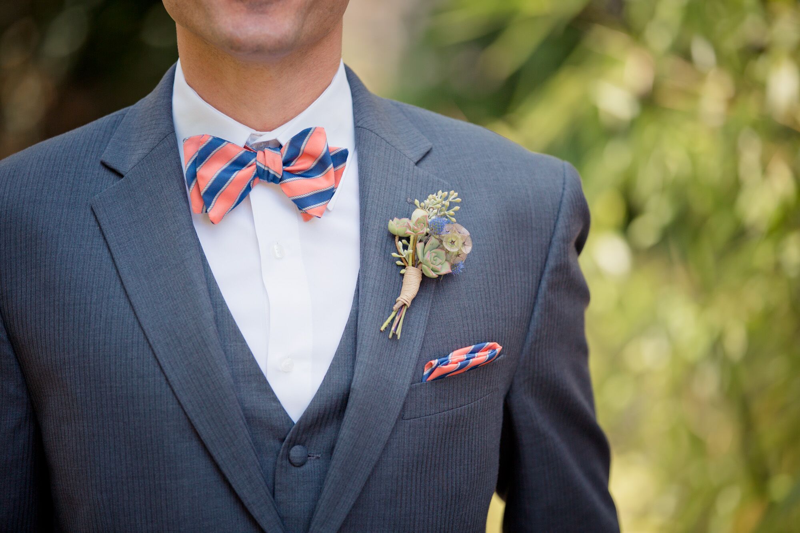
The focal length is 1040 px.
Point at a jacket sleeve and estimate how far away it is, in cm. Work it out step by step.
Pixel: (555, 400)
Edges: (552, 528), (565, 163)
Size in the image = √((565 - 552)² + (528 - 163)²) = 365 px
Physical size ≈ 30.5 cm
Depth = focal length · physical size / size in the image = 1040 · 30.5 / 365 = 86.9 cm
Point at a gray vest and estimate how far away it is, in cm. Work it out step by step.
Pixel: (273, 424)
Edges: (203, 258), (306, 530)
Size in the image = √((306 - 203)² + (530 - 258)²) = 291 px
Physical size ≈ 21.1 cm
Depth = focal length · physical size / size in the image = 1040 · 21.1 / 291 = 75.4 cm
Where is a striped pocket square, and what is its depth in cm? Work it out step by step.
Pixel: (461, 361)
Edges: (422, 374), (501, 346)
Size in the image = √((501 - 422)² + (374 - 346)²) = 84 px
Physical size ≈ 6.3 cm
Depth = focal length · physical size / size in the image = 1040 · 6.3 / 84 = 78.0 cm
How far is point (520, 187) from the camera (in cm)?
84.9
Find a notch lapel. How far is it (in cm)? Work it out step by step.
Pixel: (377, 300)
Edges: (338, 527), (393, 105)
Size in the image = √((393 - 338)² + (527 - 105)²) = 426 px
Physical size ≈ 31.9 cm
Depth = focal length · physical size / size in the image = 1040 · 31.9 / 426 = 77.9 cm
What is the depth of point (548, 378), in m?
0.850
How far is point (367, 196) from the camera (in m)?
0.803
